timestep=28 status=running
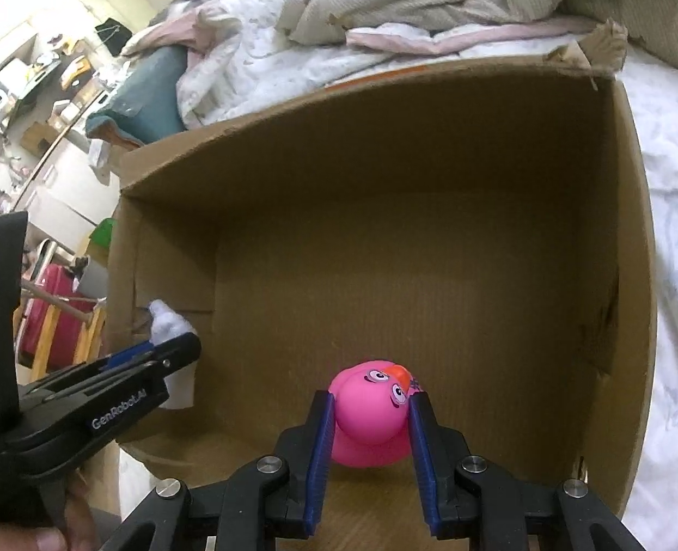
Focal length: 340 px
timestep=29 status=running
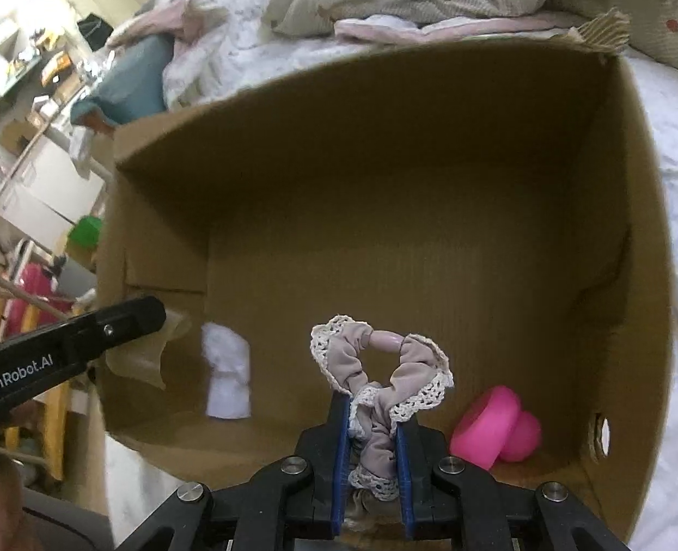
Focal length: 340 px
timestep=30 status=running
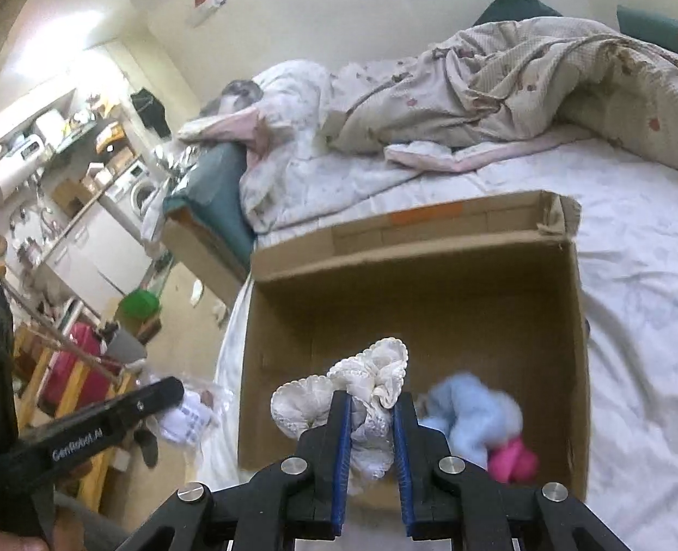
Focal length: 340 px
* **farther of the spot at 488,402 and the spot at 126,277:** the spot at 126,277
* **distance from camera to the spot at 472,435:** 19.7 cm
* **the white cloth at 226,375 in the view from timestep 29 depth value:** 22.2 cm
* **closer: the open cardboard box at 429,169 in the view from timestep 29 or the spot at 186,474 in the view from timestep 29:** the spot at 186,474 in the view from timestep 29
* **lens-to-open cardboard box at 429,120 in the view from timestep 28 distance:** 12.3 cm
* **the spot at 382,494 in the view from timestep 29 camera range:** 8.6 cm
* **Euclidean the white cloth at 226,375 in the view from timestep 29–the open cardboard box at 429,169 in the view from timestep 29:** 19.5 cm
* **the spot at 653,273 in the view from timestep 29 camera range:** 7.0 cm
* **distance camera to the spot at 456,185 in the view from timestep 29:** 19.1 cm
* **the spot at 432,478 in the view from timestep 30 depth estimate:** 7.0 cm
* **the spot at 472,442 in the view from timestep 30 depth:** 19.4 cm
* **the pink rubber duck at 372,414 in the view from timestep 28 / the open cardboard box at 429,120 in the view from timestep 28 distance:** 11.6 cm
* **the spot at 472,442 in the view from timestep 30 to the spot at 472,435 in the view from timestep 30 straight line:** 0.5 cm
